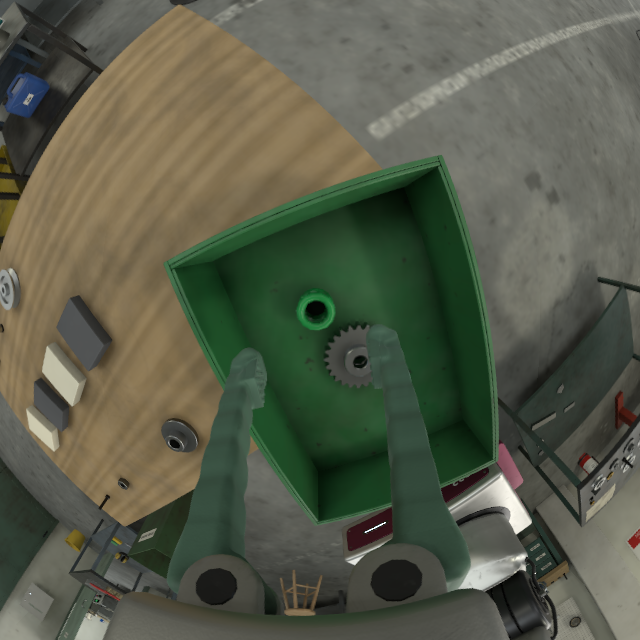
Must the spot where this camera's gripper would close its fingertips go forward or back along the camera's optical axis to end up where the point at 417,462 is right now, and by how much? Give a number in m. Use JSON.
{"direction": "back", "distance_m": 0.107}

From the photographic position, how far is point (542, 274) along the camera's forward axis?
4.085 feet

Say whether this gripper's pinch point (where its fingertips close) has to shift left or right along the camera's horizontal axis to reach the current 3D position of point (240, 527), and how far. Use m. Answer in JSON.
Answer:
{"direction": "left", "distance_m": 0.019}

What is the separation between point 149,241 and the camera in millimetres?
382

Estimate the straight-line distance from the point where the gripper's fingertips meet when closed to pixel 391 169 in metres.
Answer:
0.152

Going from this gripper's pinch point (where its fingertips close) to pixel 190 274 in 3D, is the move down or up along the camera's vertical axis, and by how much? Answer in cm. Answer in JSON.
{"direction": "up", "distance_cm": 6.4}

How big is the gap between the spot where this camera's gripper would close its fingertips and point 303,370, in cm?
17.2

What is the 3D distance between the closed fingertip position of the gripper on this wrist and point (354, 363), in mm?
156

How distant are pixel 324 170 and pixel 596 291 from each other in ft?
6.978

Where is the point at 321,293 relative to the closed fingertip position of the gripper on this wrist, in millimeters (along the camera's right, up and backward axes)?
(4, 49, -107)

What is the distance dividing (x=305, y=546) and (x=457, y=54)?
3.592 m

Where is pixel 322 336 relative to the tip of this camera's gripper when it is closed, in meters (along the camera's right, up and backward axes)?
(0.006, 0.003, -0.155)

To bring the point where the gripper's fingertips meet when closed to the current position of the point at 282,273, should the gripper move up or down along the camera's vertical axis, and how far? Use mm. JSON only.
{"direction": "up", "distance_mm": 74}

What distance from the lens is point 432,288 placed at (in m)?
0.313

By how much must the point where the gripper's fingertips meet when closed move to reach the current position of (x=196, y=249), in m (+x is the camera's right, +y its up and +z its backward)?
(-0.096, 0.079, -0.034)

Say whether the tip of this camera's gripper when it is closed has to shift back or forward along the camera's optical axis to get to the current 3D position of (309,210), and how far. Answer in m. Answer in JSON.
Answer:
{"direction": "forward", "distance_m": 0.052}

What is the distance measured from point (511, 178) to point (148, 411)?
1765mm

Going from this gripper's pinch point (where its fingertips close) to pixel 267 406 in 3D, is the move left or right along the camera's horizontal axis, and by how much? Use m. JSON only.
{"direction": "left", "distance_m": 0.057}

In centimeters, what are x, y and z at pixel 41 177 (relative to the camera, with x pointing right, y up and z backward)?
(-59.8, 30.6, -32.9)

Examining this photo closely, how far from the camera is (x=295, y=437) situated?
35.3cm
